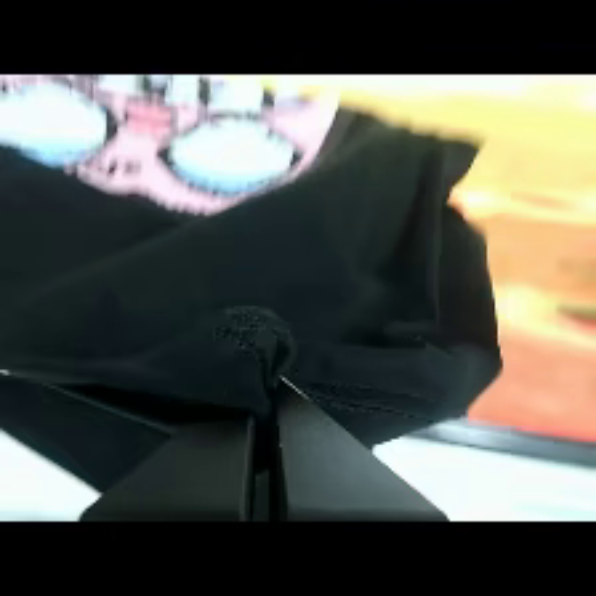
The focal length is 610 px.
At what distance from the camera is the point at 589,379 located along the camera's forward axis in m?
0.45

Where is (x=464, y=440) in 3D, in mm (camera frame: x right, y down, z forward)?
(161, 87, 478)

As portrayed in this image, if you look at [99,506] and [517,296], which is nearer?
[99,506]

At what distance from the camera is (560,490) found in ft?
1.56

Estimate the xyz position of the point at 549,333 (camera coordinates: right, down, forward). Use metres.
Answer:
(0.214, 0.004, 0.451)

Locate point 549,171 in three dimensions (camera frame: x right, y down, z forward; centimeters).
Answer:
(20.1, -10.9, 42.4)

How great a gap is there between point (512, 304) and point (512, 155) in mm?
106

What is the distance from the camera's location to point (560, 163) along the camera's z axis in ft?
1.38

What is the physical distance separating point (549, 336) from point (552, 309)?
0.02 m

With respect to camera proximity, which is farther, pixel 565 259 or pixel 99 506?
pixel 565 259

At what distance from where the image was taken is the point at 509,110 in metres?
0.42

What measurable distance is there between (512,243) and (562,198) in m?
0.04

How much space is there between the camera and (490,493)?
1.591 ft

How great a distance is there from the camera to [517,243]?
0.44m

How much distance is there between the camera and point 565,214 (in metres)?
0.43

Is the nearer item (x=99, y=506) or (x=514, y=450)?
(x=99, y=506)

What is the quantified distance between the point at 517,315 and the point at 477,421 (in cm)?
8.8

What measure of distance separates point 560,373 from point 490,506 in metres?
0.12

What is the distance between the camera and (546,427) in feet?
1.53

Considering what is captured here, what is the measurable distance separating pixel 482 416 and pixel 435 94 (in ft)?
0.79

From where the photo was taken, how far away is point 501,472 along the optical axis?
48.0cm
